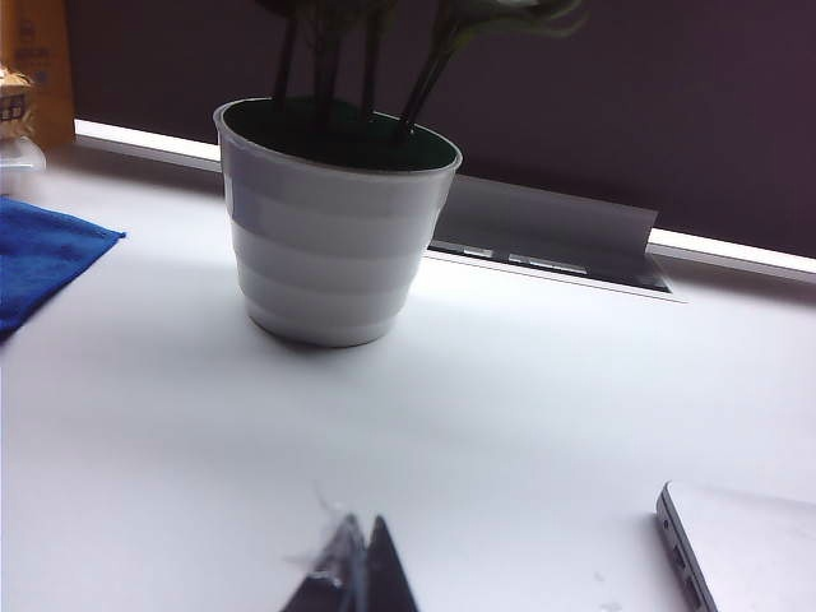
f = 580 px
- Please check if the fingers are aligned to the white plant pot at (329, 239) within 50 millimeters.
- No.
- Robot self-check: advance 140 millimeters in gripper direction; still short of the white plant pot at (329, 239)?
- Yes.
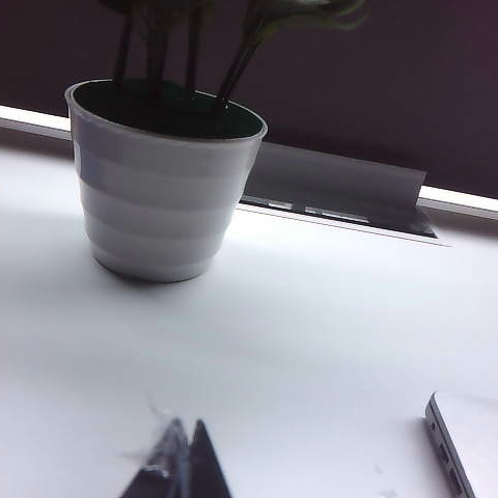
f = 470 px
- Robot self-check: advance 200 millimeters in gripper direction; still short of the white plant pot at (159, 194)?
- Yes.
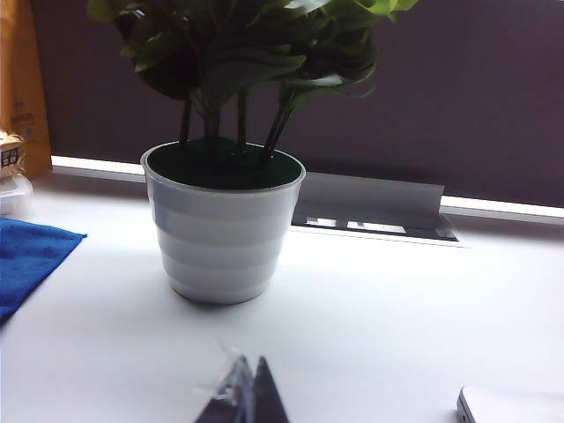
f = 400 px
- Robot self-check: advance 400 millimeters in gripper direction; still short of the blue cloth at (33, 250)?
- No.
